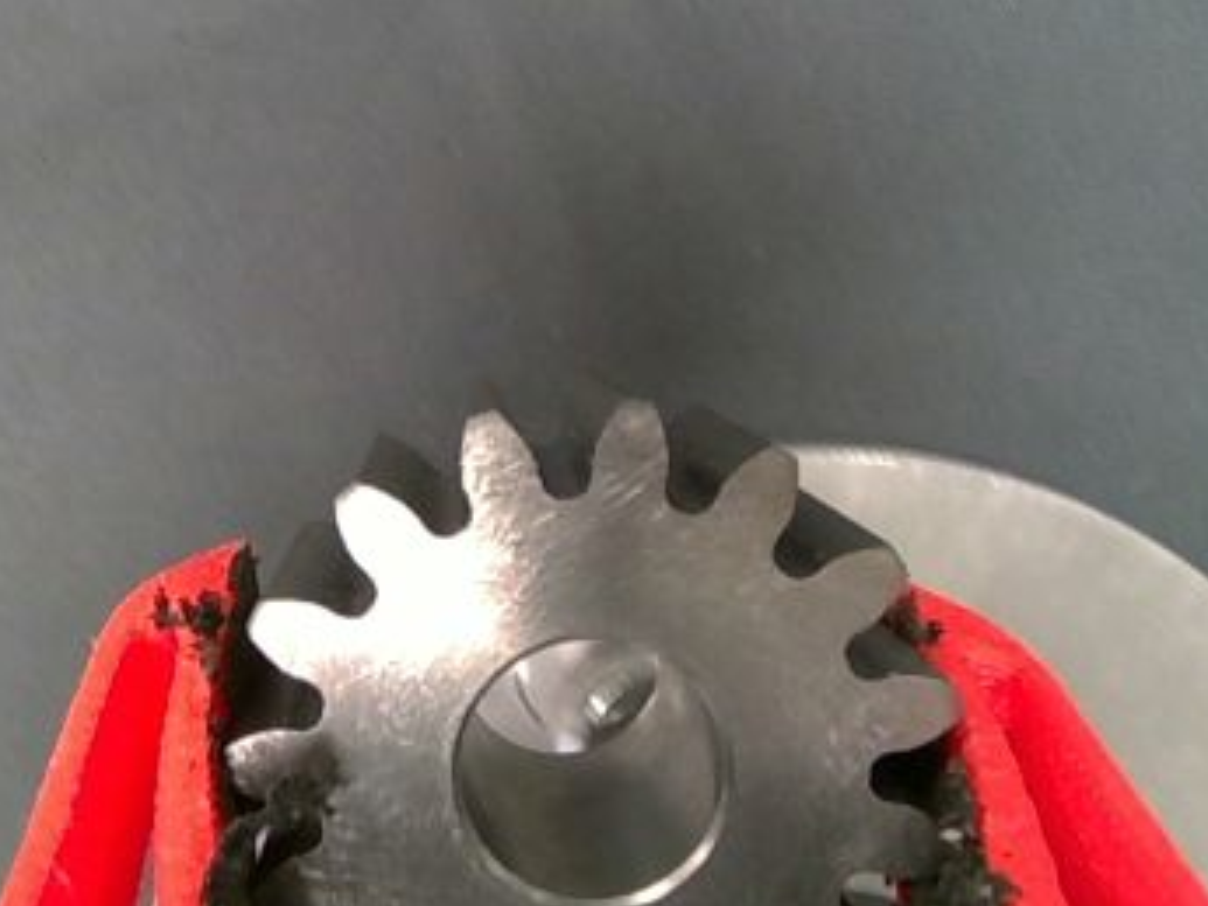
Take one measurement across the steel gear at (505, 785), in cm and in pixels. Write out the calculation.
Actual size ~ 3.7 cm
Opposite edges: (289, 873), (887, 632)
Size in pixels = sqrt((887 - 289)**2 + (873 - 632)**2) = 645 px
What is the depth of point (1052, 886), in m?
0.070
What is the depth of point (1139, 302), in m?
0.147
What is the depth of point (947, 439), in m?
0.146
